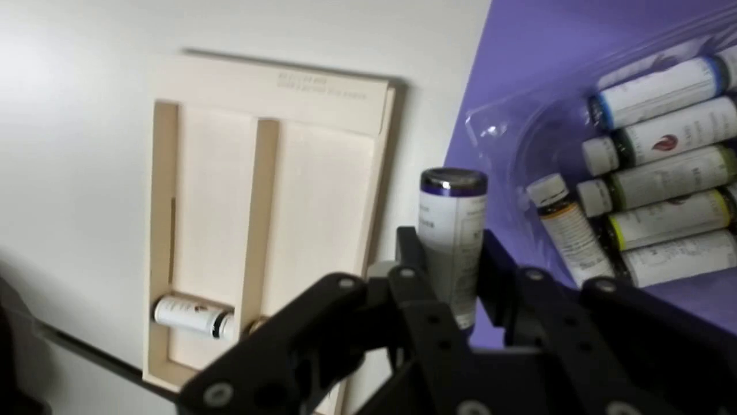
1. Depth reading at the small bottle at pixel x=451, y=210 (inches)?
6.0 inches
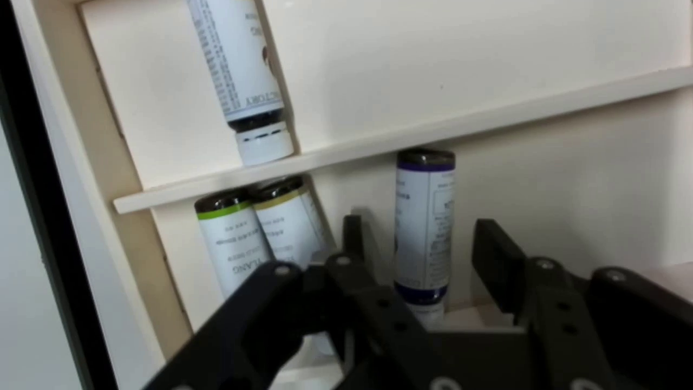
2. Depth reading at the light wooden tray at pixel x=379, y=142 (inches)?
6.1 inches
